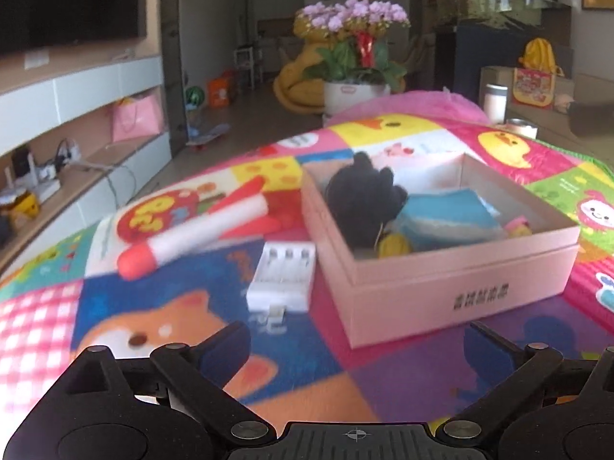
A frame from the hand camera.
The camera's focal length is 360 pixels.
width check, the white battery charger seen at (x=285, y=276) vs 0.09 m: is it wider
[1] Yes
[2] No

2

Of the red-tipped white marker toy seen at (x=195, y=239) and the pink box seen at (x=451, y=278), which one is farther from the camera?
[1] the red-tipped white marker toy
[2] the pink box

1

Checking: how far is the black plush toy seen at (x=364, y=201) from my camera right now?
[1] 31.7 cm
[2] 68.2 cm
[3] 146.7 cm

1

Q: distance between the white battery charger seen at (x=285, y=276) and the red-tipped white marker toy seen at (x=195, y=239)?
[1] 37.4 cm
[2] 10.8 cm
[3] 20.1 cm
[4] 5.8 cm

2

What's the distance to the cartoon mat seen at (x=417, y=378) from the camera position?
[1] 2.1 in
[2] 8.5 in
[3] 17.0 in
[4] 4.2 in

2

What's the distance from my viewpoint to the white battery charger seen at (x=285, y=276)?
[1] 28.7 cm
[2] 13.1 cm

1

